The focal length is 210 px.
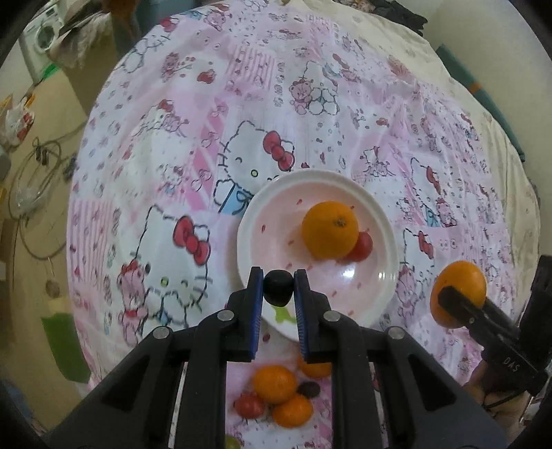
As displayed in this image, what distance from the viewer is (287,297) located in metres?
0.114

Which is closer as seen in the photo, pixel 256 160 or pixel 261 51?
pixel 256 160

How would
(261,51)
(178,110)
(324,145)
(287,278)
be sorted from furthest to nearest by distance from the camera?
(261,51) > (324,145) > (178,110) > (287,278)

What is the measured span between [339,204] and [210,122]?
18.6 centimetres

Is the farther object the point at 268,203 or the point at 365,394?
the point at 268,203

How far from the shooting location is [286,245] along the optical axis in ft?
0.774

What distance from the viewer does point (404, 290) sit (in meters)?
0.240

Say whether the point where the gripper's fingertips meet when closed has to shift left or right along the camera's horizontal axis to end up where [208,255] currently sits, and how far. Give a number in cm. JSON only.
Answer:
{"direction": "left", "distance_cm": 6.5}

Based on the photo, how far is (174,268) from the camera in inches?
6.76

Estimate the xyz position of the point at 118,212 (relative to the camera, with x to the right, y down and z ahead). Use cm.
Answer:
(-16.8, -0.9, 17.9)

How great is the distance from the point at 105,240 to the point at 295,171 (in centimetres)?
23.0

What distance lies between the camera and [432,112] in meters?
0.420

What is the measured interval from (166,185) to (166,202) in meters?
0.019

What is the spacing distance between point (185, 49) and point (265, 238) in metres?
0.313

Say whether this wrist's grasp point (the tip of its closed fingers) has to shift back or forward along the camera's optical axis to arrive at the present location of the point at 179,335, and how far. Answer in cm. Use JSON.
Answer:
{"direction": "back", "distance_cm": 6.7}

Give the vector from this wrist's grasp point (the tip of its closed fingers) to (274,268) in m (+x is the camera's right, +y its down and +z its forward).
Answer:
(-0.002, 0.014, 0.092)

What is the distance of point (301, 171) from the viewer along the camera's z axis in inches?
9.46

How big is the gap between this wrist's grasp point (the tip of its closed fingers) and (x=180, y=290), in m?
0.099

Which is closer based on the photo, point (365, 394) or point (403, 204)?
point (365, 394)

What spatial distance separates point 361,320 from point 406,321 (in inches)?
3.27

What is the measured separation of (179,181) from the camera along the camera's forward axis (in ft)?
0.657

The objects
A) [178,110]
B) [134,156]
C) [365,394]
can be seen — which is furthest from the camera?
[178,110]

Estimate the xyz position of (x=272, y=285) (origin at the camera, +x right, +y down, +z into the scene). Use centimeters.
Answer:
(-0.2, 3.4, 10.9)

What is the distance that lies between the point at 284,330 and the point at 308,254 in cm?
9.1

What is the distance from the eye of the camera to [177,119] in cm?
21.8

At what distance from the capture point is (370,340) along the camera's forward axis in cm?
6.1

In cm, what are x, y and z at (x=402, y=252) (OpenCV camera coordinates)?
(17.6, 4.4, 25.8)
